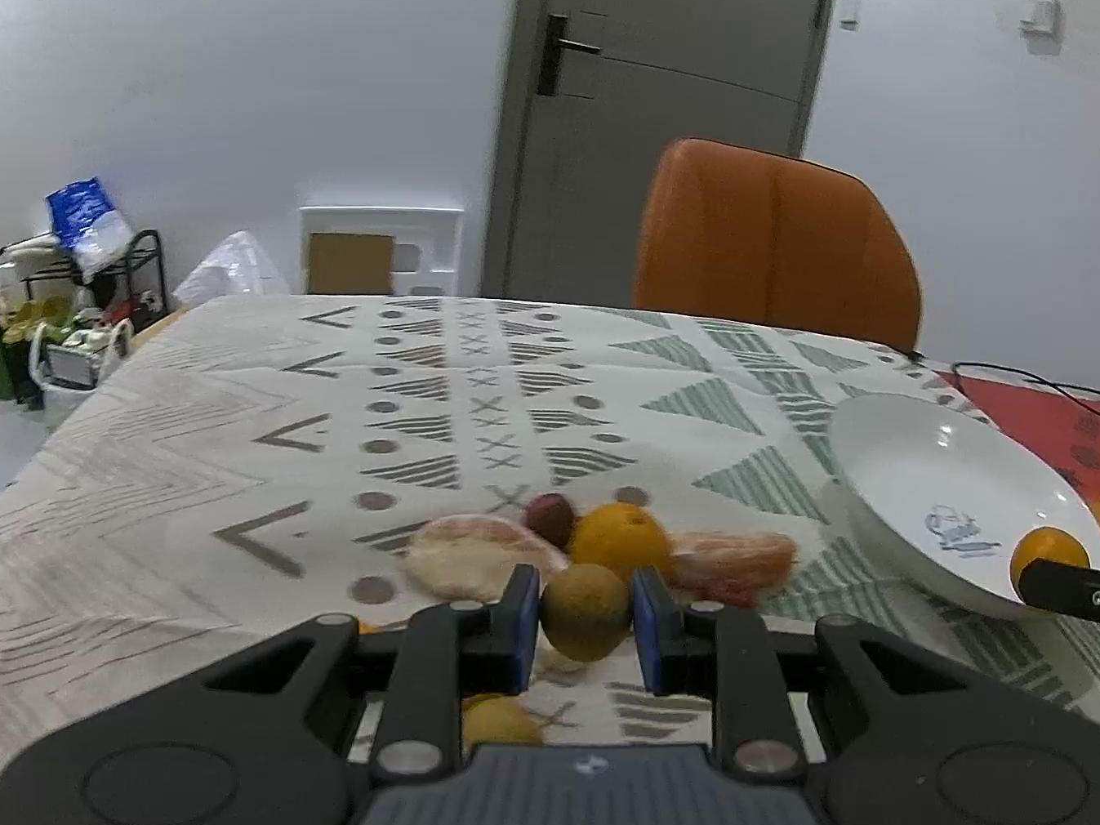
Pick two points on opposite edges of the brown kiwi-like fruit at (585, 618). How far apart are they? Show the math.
Real span ≈ 2.2 cm
Opposite edges: (585, 564), (585, 664)
Apparent span = 664 - 564 = 100 px
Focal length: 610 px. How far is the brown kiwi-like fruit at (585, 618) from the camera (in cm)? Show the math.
Distance from the camera = focal length · real span / apparent span = 610 · 2.2 / 100 = 13.4 cm
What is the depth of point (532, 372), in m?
0.40
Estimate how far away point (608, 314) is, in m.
0.53
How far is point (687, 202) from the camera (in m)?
0.71
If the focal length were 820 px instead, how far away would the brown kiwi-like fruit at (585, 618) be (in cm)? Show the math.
Distance from the camera = focal length · real span / apparent span = 820 · 2.2 / 100 = 18.0 cm
